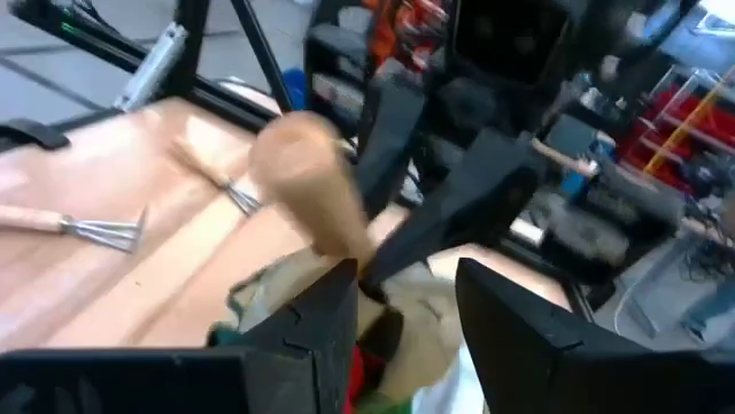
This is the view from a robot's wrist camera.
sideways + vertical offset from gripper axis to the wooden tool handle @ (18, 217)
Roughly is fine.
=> 29cm left, 5cm down.
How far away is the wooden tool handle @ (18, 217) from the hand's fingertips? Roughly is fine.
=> 35cm.
